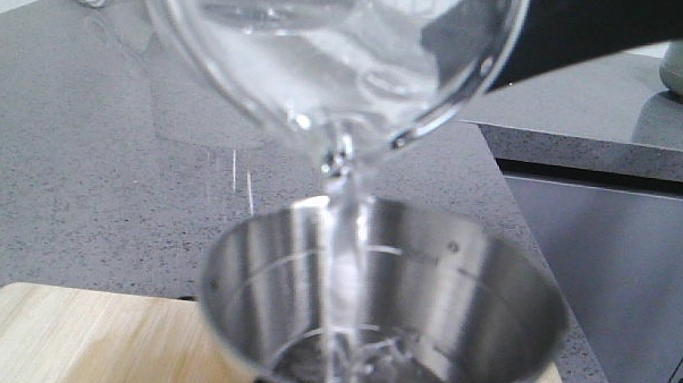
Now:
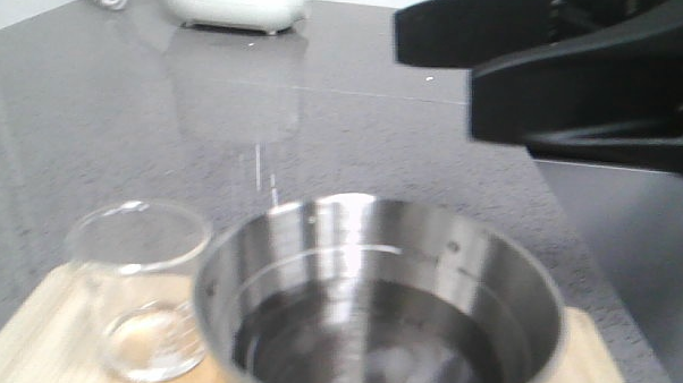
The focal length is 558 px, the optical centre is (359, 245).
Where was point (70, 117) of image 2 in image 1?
[38, 120]
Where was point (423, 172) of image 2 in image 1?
[396, 188]
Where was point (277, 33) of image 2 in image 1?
hidden
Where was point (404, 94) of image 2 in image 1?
hidden
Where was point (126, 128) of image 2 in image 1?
[94, 133]
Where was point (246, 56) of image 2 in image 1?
hidden
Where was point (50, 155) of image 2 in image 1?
[13, 161]
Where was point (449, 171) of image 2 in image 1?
[422, 188]
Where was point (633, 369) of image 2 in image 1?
out of view
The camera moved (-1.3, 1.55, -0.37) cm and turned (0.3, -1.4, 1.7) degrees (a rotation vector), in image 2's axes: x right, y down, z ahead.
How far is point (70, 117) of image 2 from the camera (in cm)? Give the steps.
In image 1: (38, 120)
Lens distortion: small
Corrected for the turn = (38, 120) rotated by (-0.3, 1.4, -1.7) degrees = (53, 134)
Disparity in x = 53 - 70 = -17 px
Pixels from centre = 53 - 359 = -306 px
Depth = (focal length × move right - pixels from centre × move ahead) / disparity = (558 × (-1.3) - (-306) × (-0.37)) / (-17) = (-725.4 - 113.22) / (-17) = -838.62 / (-17) = 49.3 cm
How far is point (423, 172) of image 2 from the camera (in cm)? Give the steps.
In image 1: (396, 188)
Lens distortion: small
Corrected for the turn = (396, 188) rotated by (-0.3, 1.4, -1.7) degrees = (408, 190)
Disparity in y = 190 - 172 = 18 px
Pixels from centre = 190 - 245 = -55 px
Depth = (focal length × move down - pixels from centre × move ahead) / disparity = (558 × 1.55 - (-55) × (-0.37)) / 18 = (864.9 - 20.35) / 18 = 844.55 / 18 = 46.9 cm
